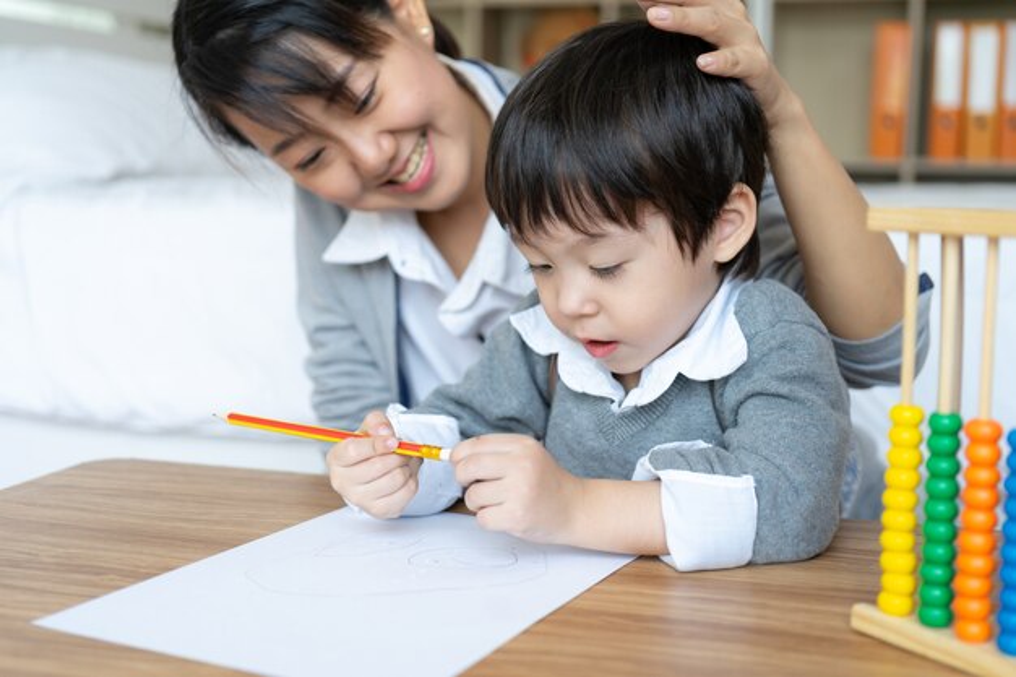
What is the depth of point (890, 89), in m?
2.871
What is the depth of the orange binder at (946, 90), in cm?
279.1
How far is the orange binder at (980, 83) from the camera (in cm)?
274.6
